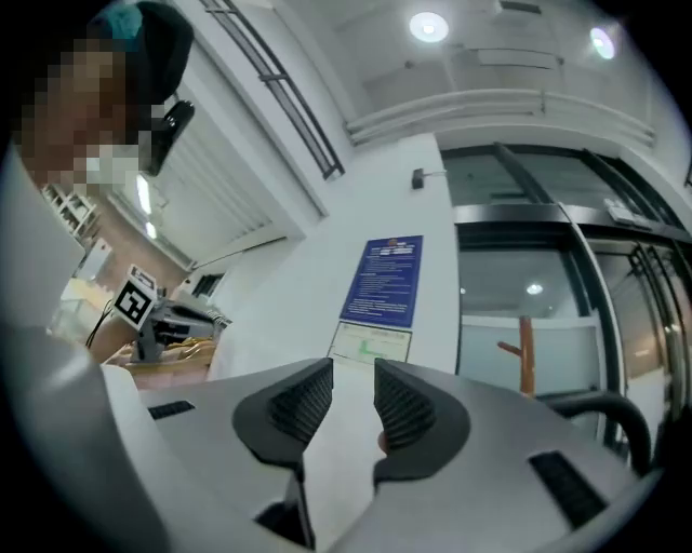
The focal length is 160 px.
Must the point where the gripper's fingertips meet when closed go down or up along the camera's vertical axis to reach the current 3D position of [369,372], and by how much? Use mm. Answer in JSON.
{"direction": "down", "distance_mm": 257}

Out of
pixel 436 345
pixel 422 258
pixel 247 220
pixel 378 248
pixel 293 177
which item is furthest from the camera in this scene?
pixel 247 220

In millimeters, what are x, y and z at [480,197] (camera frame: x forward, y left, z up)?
(1358, -1384, 862)

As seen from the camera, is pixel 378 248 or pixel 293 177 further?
pixel 293 177

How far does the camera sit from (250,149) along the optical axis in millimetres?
833

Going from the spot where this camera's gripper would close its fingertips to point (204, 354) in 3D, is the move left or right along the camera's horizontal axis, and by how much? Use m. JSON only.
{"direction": "left", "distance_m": 0.339}

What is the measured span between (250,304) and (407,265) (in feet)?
3.70

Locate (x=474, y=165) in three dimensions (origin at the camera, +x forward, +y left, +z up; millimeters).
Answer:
(1713, -1758, 1599)

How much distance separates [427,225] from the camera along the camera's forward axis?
2.505ft

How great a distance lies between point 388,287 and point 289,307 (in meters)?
0.56

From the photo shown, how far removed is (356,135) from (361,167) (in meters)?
1.25

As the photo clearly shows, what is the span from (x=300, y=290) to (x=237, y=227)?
1.88m

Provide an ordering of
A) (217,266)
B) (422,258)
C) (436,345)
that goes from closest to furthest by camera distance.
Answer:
(436,345), (422,258), (217,266)

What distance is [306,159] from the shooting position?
1137 mm

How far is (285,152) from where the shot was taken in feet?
3.28

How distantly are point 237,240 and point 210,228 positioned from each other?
66.0 cm

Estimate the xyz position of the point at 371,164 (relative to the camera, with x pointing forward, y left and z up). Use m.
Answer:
(1.792, -0.265, 1.417)

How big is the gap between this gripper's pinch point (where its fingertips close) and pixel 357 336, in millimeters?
513

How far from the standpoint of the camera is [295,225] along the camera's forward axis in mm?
1237

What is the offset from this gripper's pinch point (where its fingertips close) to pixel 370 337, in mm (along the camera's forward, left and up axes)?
(459, -79, -161)

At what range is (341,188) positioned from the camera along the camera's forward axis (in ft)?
5.57

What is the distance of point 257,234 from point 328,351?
6.006 ft

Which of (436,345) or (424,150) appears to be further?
(424,150)

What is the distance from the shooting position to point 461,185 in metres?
1.59

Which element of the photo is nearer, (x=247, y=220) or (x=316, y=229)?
(x=316, y=229)

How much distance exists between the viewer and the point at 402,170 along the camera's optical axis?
4.311 ft

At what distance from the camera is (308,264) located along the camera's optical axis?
1.05 meters
